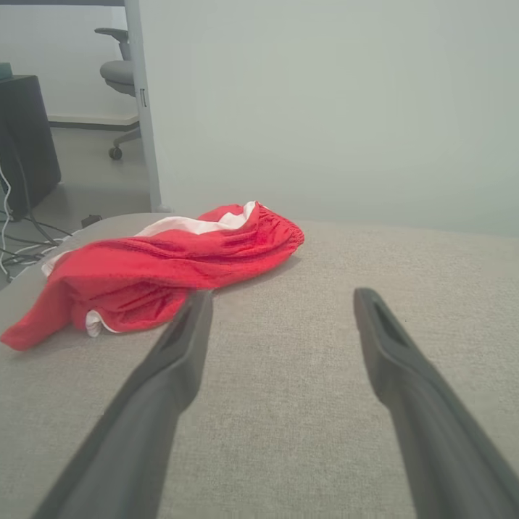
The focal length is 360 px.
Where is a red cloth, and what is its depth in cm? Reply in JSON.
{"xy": [126, 278], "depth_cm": 28.8}
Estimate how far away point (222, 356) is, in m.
0.297
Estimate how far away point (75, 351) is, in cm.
29.8
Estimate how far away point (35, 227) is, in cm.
134.9
